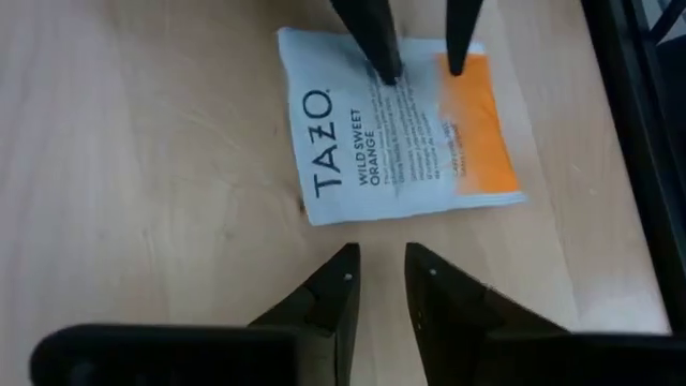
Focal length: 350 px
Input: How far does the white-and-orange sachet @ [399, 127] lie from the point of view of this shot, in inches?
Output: 4.6 in, roughly.
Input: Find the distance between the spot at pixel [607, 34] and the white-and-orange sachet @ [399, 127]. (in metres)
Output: Close to 0.115 m.
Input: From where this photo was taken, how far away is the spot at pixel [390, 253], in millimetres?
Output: Its depth is about 119 mm.
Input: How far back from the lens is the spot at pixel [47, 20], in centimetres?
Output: About 10.3 cm.
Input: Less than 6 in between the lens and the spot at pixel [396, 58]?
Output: yes
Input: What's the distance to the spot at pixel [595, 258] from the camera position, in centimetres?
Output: The depth is 13.9 cm.
